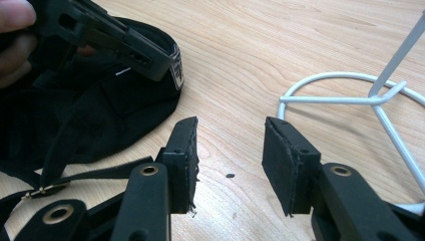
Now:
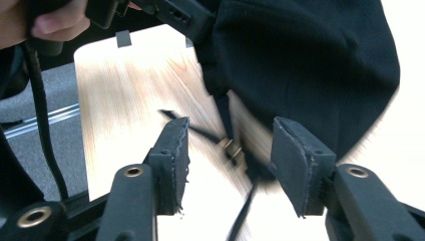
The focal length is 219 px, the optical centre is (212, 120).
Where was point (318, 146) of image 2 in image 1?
on the gripper
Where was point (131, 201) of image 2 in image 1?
on the gripper
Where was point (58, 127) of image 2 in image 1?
out of view
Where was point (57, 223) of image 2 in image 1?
on the gripper
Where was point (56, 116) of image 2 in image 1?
out of view
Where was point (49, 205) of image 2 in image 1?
on the gripper
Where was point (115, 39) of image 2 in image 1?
out of view
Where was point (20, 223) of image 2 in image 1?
on the gripper
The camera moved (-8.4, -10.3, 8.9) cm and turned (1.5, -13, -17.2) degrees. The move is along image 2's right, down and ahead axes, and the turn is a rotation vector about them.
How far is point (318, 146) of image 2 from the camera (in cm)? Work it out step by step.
In image 1: it moves with the camera, so can't triangulate
Depth ~ 7.4 cm
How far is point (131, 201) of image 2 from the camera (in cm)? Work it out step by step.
In image 1: it moves with the camera, so can't triangulate
Depth ~ 5.5 cm
